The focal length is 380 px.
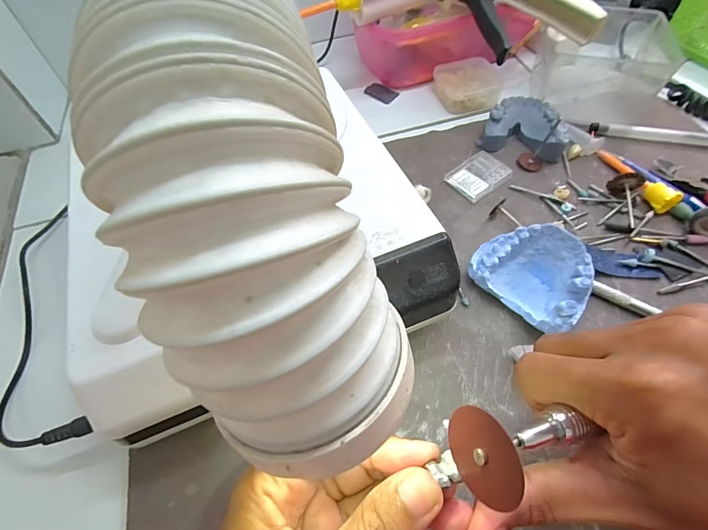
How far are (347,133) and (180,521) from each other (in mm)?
239

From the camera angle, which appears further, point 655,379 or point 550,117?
point 550,117

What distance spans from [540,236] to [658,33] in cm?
25.7

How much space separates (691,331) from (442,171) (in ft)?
0.72

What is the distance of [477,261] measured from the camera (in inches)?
9.73

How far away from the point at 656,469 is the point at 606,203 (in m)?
0.22

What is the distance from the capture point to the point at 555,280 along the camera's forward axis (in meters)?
0.24

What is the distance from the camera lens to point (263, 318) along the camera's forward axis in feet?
0.23

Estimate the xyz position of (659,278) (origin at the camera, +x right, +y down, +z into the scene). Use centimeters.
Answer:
(20.7, 0.9, 25.5)

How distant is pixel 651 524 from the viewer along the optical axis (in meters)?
0.13

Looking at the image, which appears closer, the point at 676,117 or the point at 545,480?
the point at 545,480

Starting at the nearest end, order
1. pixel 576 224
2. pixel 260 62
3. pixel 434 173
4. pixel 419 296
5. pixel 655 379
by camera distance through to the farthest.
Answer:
1. pixel 260 62
2. pixel 655 379
3. pixel 419 296
4. pixel 576 224
5. pixel 434 173

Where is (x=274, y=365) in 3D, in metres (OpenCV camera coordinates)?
(-0.016, 0.021, 0.078)

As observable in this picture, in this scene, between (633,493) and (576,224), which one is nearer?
(633,493)

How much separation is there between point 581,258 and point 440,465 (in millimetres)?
158

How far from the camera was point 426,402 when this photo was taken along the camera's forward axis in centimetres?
21.8

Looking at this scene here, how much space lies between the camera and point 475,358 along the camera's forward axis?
9.10 inches

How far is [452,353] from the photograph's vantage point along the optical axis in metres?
0.23

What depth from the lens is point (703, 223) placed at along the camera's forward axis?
0.868 feet

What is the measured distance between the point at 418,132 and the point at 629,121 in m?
0.18

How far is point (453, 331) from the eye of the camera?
9.47 inches

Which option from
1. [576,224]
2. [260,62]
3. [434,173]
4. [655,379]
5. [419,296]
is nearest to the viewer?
[260,62]

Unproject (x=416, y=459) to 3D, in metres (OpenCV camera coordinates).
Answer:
(0.023, 0.072, 0.139)
